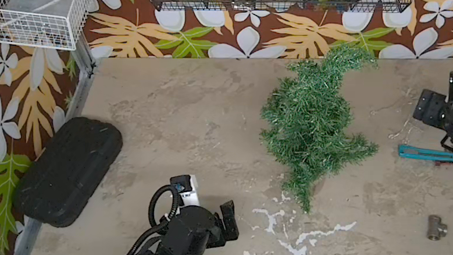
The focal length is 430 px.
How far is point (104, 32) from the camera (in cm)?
120.1
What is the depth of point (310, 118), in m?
0.699
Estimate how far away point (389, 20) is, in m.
1.168
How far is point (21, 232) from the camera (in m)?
0.960
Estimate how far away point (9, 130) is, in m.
0.899
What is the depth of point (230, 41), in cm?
122.3
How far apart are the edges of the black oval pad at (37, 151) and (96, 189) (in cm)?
16.4
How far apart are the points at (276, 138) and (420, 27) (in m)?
0.631
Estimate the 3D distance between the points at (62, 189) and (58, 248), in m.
0.122
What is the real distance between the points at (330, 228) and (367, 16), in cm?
57.3
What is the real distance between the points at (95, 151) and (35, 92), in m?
0.209
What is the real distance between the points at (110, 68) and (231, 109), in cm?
39.5
